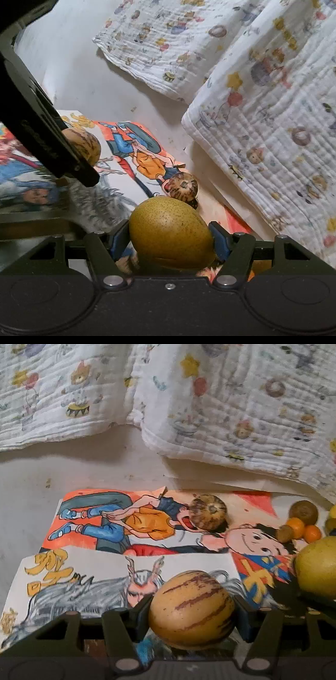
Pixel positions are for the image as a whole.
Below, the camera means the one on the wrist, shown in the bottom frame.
the mottled brown round fruit at (209, 513) real width:
2.1in
front-most of the brown kiwi-like fruit at (304, 511), the printed quilted cloth at (251, 412):
The printed quilted cloth
